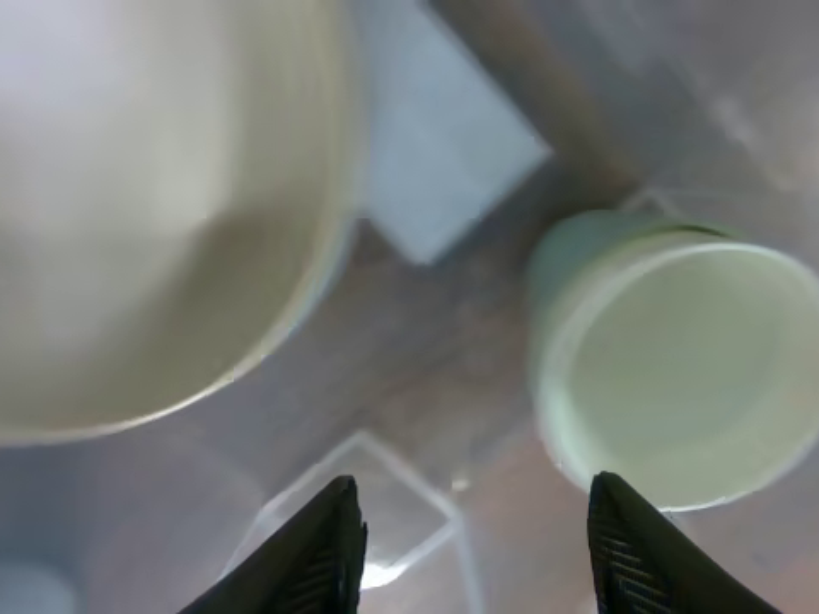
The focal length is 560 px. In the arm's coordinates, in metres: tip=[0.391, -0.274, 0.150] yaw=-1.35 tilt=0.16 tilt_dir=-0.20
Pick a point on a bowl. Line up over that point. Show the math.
Bowl: at (104, 203)
Where the gripper would land: (456, 277)
Error right in the picture ≈ -0.127 m
Error up in the picture ≈ 0.036 m
Picture right, in the arm's axes = (cos(yaw), sin(yaw)) = (cos(-1.35), sin(-1.35)) = (0.219, -0.976)
Picture up, in the arm's axes = (-sin(yaw), cos(yaw)) = (0.976, 0.219)
Move = error right × picture right + error up × picture up = -0.127 × (0.219, -0.976) + 0.036 × (0.976, 0.219) = (0.007, 0.132) m
Target = tip + move = (0.391, -0.274) + (0.007, 0.132) = (0.398, -0.142) m
Length of the move = √(0.007² + 0.132²) = 0.132 m
Lined up before the move (within 0.02 m)? 0.132 ≥ 0.02, so no
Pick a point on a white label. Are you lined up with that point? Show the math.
White label: at (444, 145)
Where the gripper would land: (456, 277)
Error right in the picture ≈ -0.005 m
Error up in the picture ≈ 0.055 m
Picture right, in the arm's axes = (cos(yaw), sin(yaw)) = (cos(-1.35), sin(-1.35)) = (0.219, -0.976)
Picture up, in the arm's axes = (-sin(yaw), cos(yaw)) = (0.976, 0.219)
Move = error right × picture right + error up × picture up = -0.005 × (0.219, -0.976) + 0.055 × (0.976, 0.219) = (0.053, 0.017) m
Target = tip + move = (0.391, -0.274) + (0.053, 0.017) = (0.444, -0.257) m
Length of the move = √(0.053² + 0.017²) = 0.056 m
Lined up (within 0.02 m)? 0.056 ≥ 0.02, so no
